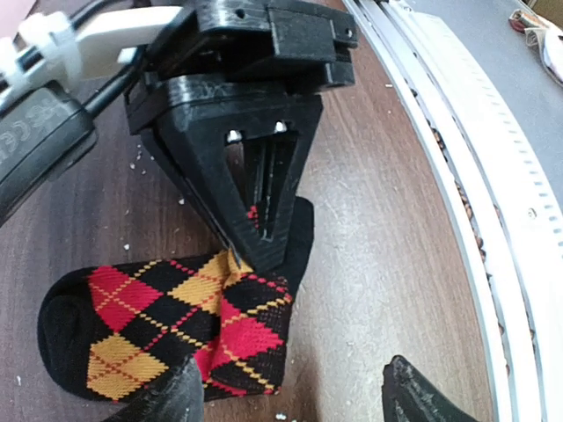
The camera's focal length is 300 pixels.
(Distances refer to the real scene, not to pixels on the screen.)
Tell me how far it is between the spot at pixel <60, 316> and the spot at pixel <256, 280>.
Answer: about 4.2 inches
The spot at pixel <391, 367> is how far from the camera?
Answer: about 3.3 inches
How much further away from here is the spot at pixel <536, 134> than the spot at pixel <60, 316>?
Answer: about 4.1 inches
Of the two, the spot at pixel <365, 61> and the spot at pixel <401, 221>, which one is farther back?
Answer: the spot at pixel <365, 61>
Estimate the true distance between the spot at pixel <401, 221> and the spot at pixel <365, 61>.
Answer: about 6.1 inches
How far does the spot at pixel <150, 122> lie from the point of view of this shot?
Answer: about 4.0 inches
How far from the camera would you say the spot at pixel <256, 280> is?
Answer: about 4.9 inches
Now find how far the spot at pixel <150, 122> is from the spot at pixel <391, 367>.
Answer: about 4.8 inches
